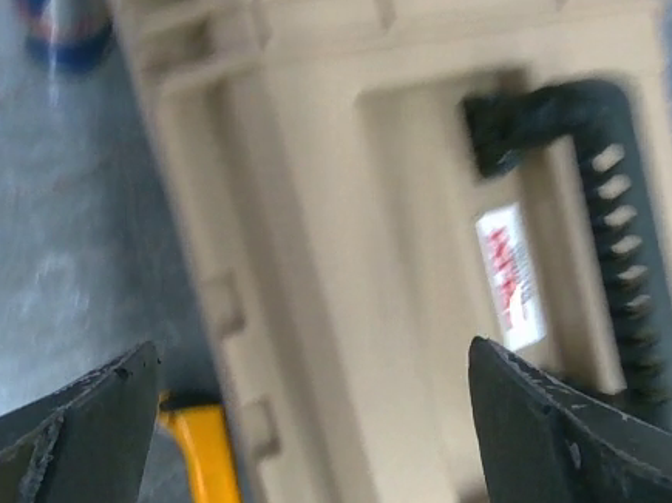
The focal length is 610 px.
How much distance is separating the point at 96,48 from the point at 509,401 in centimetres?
31.9

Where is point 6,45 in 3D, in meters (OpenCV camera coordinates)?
(-0.198, -0.124, 0.362)

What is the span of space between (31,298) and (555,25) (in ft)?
1.04

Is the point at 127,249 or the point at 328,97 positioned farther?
the point at 127,249

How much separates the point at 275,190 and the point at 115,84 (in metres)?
0.24

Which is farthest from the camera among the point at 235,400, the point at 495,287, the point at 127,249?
the point at 127,249

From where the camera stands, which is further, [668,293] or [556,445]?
[668,293]

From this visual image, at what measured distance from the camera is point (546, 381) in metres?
0.12

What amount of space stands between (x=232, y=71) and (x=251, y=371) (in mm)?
105

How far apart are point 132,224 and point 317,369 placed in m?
0.22

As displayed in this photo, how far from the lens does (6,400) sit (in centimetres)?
34.9

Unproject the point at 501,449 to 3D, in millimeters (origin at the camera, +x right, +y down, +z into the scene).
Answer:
(34, 40, 122)

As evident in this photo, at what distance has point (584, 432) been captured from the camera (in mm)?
89

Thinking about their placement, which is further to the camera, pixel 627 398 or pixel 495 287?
pixel 495 287

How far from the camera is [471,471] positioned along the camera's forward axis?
0.776 ft

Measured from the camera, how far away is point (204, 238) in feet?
0.72

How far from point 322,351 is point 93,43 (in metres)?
0.23

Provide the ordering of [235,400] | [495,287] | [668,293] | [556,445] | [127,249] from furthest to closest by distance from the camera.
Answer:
[127,249] → [495,287] → [235,400] → [668,293] → [556,445]

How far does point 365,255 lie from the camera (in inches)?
8.20

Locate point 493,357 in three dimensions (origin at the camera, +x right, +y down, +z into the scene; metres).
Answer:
(0.034, 0.023, 0.131)

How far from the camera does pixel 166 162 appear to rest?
0.713ft

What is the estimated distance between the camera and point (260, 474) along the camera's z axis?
8.66 inches

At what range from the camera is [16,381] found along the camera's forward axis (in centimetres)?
35.2
